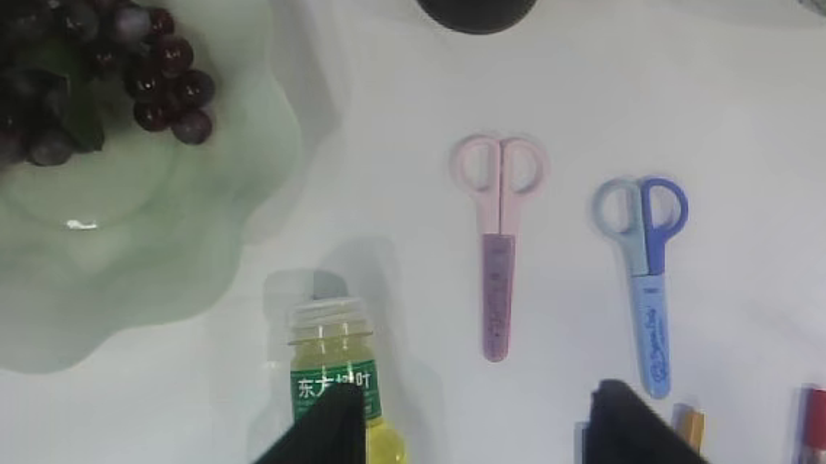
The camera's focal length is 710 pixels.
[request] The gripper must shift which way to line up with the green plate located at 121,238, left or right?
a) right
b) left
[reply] b
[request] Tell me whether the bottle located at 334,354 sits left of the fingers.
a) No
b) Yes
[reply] b
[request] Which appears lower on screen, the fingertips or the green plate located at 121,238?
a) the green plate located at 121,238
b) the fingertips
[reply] b
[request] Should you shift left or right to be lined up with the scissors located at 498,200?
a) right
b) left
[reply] a
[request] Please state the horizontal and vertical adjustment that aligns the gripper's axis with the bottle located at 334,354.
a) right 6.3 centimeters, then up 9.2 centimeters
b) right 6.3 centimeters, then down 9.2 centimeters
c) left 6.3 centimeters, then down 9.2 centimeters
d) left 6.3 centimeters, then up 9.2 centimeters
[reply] c
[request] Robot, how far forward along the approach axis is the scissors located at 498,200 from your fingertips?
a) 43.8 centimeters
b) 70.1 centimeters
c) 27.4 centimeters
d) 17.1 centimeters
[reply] c
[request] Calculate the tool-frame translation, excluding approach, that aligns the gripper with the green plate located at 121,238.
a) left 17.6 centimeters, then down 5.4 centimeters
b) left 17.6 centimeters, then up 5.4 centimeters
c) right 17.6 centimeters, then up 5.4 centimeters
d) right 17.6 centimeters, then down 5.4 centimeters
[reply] a
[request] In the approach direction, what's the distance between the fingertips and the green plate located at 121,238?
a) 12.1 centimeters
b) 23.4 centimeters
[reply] b
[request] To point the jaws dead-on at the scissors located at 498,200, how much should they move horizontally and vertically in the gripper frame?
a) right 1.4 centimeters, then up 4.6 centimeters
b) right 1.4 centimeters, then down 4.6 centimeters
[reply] b
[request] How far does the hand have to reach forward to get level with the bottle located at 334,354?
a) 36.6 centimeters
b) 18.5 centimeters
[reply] b
